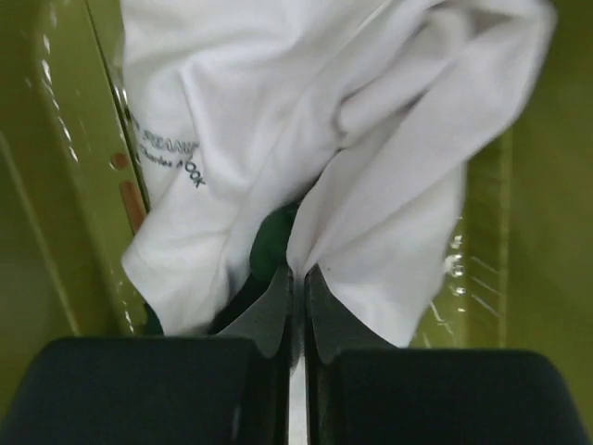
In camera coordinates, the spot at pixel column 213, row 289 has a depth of 0.202 m.
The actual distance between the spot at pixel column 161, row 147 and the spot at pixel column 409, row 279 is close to 0.149 m.
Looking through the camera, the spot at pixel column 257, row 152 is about 0.173 m away.
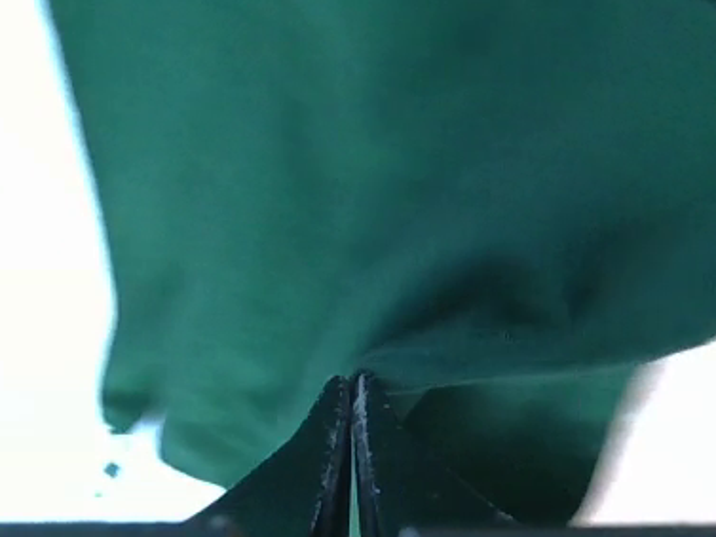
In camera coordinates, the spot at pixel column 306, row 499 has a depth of 0.085 m.
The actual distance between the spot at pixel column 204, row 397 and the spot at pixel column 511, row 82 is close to 0.151 m.
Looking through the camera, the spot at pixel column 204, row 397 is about 0.258 m away.
